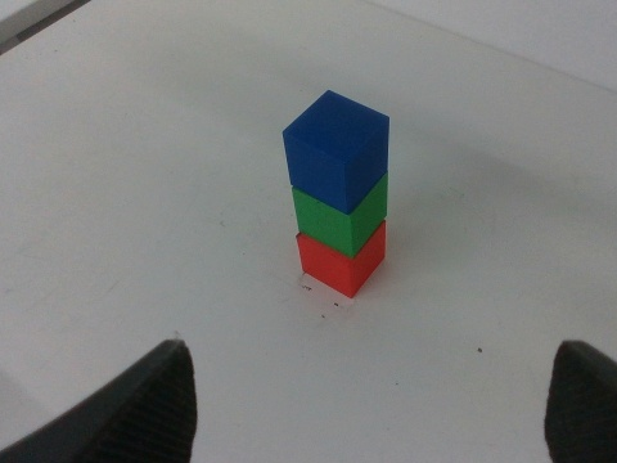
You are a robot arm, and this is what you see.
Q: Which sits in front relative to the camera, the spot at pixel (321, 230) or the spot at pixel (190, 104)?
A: spot at pixel (321, 230)
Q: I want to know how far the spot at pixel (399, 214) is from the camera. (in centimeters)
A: 51.7
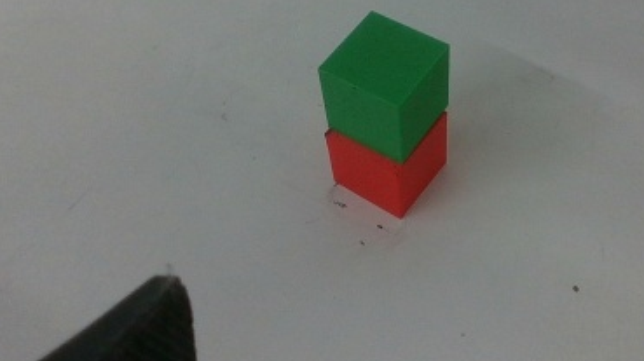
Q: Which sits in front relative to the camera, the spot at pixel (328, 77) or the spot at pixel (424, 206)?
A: spot at pixel (328, 77)
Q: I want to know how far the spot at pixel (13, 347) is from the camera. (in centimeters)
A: 45.8
